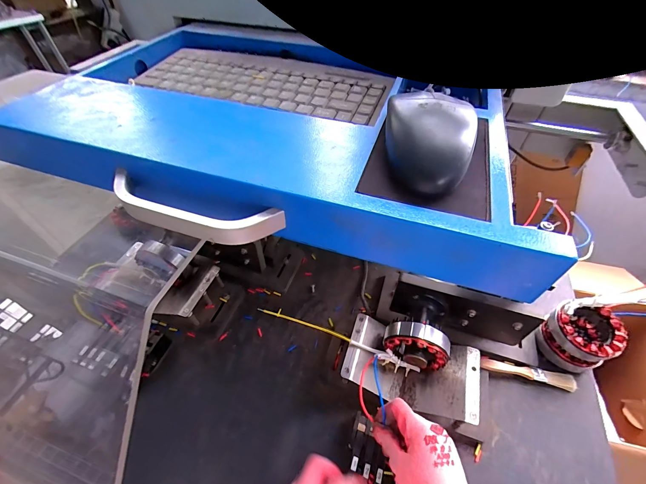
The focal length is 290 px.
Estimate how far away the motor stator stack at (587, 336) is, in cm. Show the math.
Edges: (535, 336), (628, 336)
Actual size across the view: about 14.4 cm
Size in the image = 628 - 535 = 93 px
Depth = focal length * actual size / size in the image = 290 * 14.4 / 93 = 44.9 cm
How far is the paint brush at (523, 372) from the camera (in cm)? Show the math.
Edges: (480, 360), (577, 385)
Actual size across the view: about 15.6 cm
Size in the image = sqrt((577 - 480)^2 + (385 - 360)^2) = 100 px
Depth = focal length * actual size / size in the image = 290 * 15.6 / 100 = 45.2 cm
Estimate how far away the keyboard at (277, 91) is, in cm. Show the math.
Edges: (155, 64), (383, 105)
Actual size across the view: about 26.5 cm
Size in the image = sqrt((383 - 155)^2 + (105 - 64)^2) = 232 px
Depth = focal length * actual size / size in the image = 290 * 26.5 / 232 = 33.1 cm
